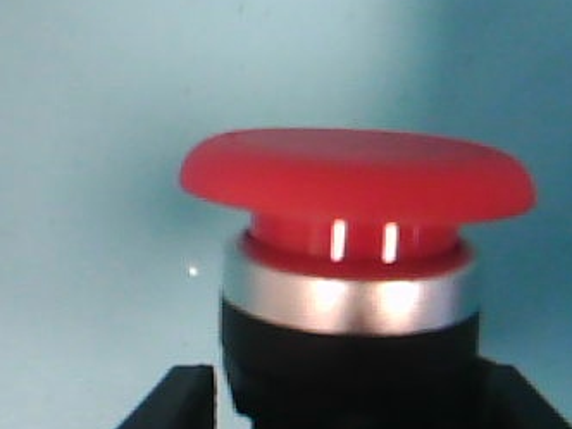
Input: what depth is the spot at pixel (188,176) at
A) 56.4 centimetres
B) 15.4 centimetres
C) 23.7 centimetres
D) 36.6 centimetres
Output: B
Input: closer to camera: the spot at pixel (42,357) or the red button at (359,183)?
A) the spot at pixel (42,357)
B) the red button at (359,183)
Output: B
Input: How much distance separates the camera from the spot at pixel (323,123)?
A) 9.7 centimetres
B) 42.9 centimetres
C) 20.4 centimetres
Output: C
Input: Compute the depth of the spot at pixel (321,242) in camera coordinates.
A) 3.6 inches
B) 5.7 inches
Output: A
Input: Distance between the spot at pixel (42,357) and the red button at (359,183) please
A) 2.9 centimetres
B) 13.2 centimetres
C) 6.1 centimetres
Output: B
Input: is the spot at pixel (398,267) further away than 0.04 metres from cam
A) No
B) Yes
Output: B
